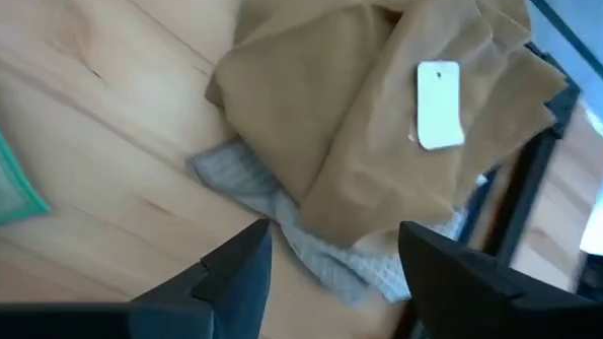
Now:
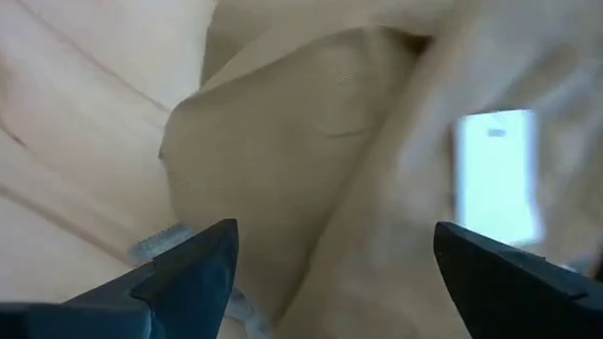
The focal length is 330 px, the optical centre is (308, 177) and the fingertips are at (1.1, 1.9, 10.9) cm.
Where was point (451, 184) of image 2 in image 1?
[412, 101]
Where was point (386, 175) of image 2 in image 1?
[375, 98]
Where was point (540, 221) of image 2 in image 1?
[464, 136]
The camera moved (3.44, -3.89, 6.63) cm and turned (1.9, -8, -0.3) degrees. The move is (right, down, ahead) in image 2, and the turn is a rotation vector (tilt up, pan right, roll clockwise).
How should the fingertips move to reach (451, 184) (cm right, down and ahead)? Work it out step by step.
In image 1: (412, 101)
Lens distortion: small
Without the rotation = (412, 101) rotated by (-1.9, 8, 0.3) degrees = (465, 109)
Shift in y = 109 − 184 = -75 px
Pixels from centre = 109 − 177 = -68 px
Depth = (focal length × move down − pixels from centre × move ahead) ÷ shift = (330 × (-3.89) − (-68) × 6.63) ÷ (-75) = (-1283.7 − (-450.84)) ÷ (-75) = -832.86 ÷ (-75) = 11.1 cm
Right of the camera = (x − centre x) × depth ÷ focal length = (451 − 308) × 11.1 ÷ 330 = 4.8 cm
Down from the camera = (y − centre y) × depth ÷ focal length = (184 − 177) × 11.1 ÷ 330 = 0.2 cm
Offset = (right, down, depth) − fingertips = (4.8, 0.2, 11.1) − (1.1, 1.9, 10.9) = (3.7, -1.7, 0.2) cm
Is that point where the fingertips would close? maybe
